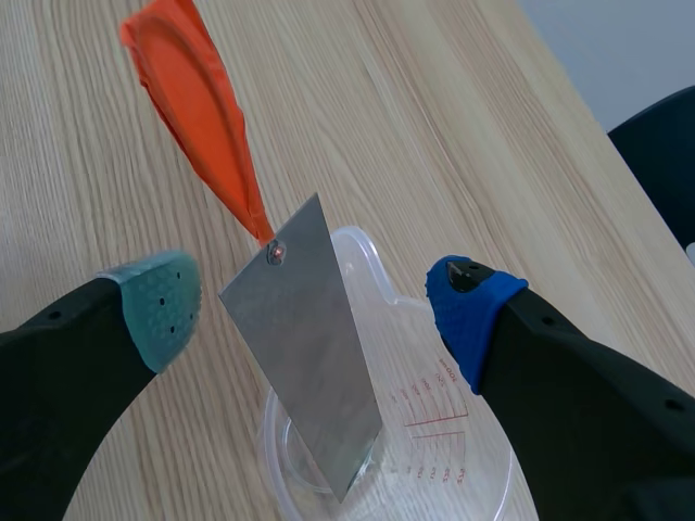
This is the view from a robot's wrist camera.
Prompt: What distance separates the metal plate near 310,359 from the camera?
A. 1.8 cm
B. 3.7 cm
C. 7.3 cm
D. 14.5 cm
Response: D

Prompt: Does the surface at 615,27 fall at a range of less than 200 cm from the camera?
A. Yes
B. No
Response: A

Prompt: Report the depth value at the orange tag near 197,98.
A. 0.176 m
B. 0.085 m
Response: B

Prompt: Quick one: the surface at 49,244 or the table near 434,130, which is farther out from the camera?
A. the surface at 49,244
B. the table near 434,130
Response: B

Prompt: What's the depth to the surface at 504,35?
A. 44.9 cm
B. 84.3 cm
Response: A

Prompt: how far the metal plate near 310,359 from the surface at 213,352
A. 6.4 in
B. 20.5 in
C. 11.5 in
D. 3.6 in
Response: D

